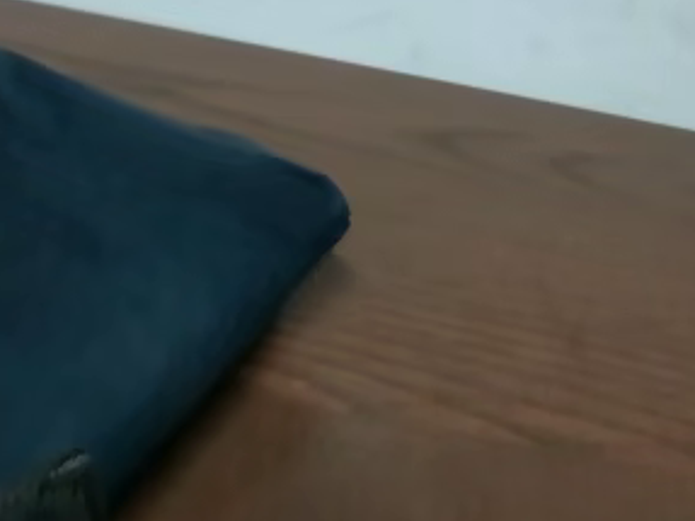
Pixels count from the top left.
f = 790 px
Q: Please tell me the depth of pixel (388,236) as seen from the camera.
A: 16.6 in.
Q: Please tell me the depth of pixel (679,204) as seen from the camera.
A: 18.9 in.
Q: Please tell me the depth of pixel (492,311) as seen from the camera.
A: 15.0 in.
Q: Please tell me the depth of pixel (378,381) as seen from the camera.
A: 13.3 in.
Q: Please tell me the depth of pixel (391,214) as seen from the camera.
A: 17.3 in.
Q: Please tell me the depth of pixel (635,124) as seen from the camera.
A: 22.4 in.
